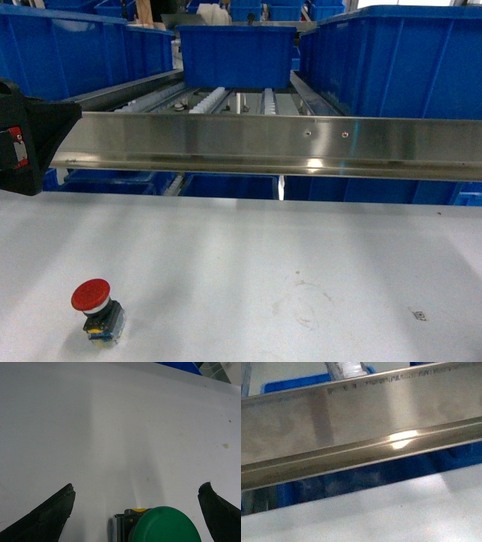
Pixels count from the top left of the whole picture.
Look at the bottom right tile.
What's the camera's distance to the steel shelf rail located at [349, 417], in centimetres? A rough figure will do. Don't use digits.
Answer:
thirty-five centimetres
how far apart the point at [402, 431] and the steel shelf rail located at [349, 417]
Use centimetres. A rough figure will do. Don't use digits.
Answer:
six centimetres
Camera-wise, the point at [357, 447] or the point at [415, 483], which is closer?
Answer:
the point at [357, 447]
how far away is the point at [402, 431] from the camera in this shot
Use centimetres. A rough figure will do. Don't use digits.
Answer:
thirty-seven centimetres
Tell me whether the point at [420, 515] is closer to the camera than the point at [385, 401]. (Y/N)
Answer:
N
Quick check: how far is the point at [357, 447] from the point at [299, 452], in centimetres? A rough figure will do. Don't use digits.
Answer:
six centimetres
How far into the scene is the point at [458, 443], counting from the camera, in centimetres? A rough figure will do. Don't use digits.
Answer:
forty centimetres
Need depth of the point at [299, 452] from the camera. Use centimetres. A rough figure will do. Don't use digits.
Answer:
thirty-six centimetres
